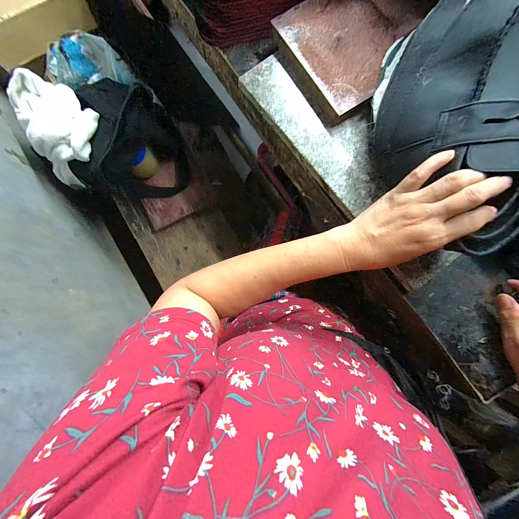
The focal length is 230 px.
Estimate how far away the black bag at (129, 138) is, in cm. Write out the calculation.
Opposite edges: (69, 166), (189, 167)
True span ≈ 28.3 cm
Span in the image = √((189 - 69)² + (167 - 166)²) = 120 px
Distance from the camera = focal length × true span / span in the image = 230 × 28.3 / 120 = 54.2 cm
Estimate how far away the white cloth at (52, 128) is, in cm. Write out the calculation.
Opposite edges: (16, 68), (84, 187)
True span ≈ 30.9 cm
Span in the image = √((84 - 16)² + (187 - 68)²) = 137 px
Distance from the camera = focal length × true span / span in the image = 230 × 30.9 / 137 = 51.9 cm
